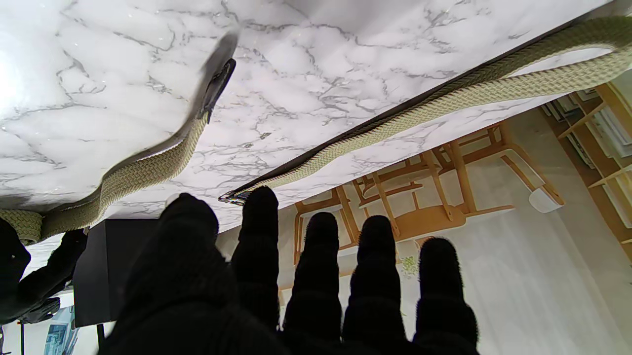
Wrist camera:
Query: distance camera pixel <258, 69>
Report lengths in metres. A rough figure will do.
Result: I'd estimate 0.18 metres.
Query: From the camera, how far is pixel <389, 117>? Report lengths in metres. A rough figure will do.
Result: About 0.29 metres from the camera.
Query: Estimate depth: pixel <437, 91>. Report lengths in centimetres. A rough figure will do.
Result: 26 centimetres, roughly.
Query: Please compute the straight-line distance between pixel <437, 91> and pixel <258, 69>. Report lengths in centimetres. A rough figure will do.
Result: I'd say 18 centimetres.
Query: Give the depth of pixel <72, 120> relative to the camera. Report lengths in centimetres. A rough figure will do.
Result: That's 18 centimetres.
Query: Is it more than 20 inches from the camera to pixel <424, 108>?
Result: nope
